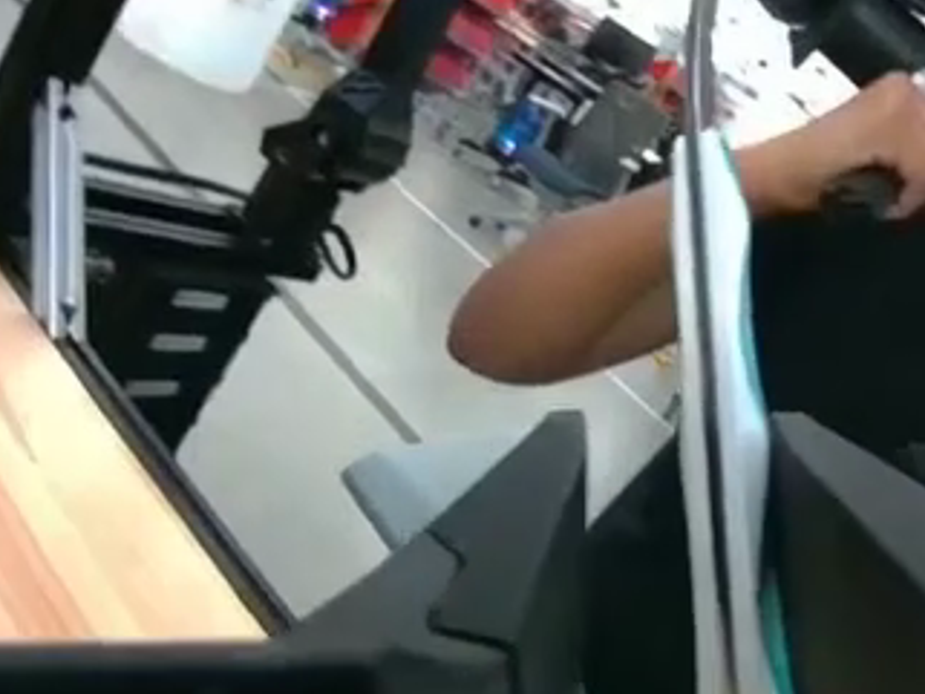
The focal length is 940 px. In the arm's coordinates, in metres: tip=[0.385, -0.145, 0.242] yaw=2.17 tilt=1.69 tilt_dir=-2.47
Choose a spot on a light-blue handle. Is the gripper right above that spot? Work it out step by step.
Light-blue handle: at (750, 493)
Going straight down, the gripper lands at: (679, 450)
Gap right in the picture ≈ 0.006 m
Gap up in the picture ≈ -0.011 m
Picture right, in the arm's axes = (cos(yaw), sin(yaw)) = (cos(2.17), sin(2.17)) = (-0.564, 0.826)
Picture up, in the arm's axes = (-sin(yaw), cos(yaw)) = (-0.826, -0.564)
Move = gap right * picture right + gap up * picture up = 0.006 * (-0.564, 0.826) + (-0.011) * (-0.826, -0.564) = (0.006, 0.011) m
Target = tip + move = (0.385, -0.145) + (0.006, 0.011) = (0.391, -0.134) m
Distance to move = sqrt(0.006^2 + 0.011^2) = 0.013 m
Lined up (within 0.02 m)? 0.013 < 0.02, so yes
